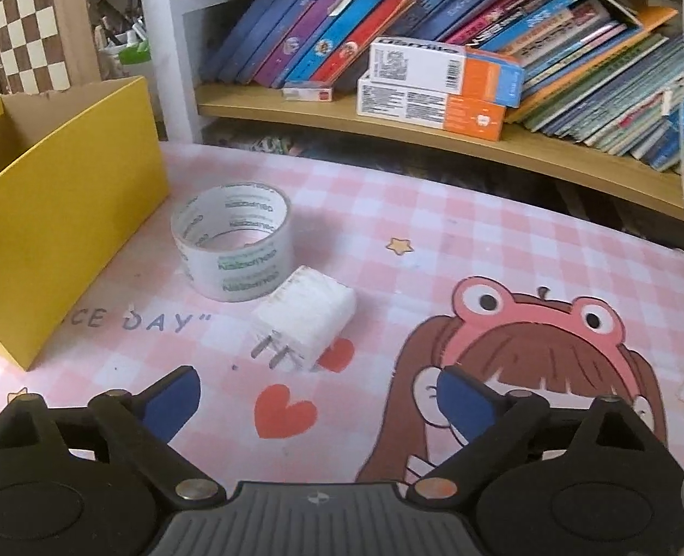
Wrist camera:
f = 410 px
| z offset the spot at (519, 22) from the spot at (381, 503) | 26 centimeters |
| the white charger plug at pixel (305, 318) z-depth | 22 centimeters |
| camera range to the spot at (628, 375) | 22 centimeters |
